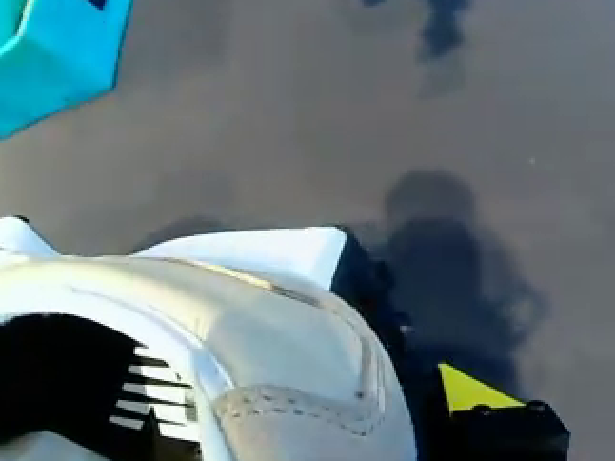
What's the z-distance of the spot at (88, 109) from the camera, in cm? 40.0
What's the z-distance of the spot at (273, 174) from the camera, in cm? 32.6
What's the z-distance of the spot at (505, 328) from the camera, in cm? 26.7
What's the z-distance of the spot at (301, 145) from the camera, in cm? 32.1
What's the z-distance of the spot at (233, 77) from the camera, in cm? 34.6
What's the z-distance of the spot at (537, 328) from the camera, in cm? 26.0
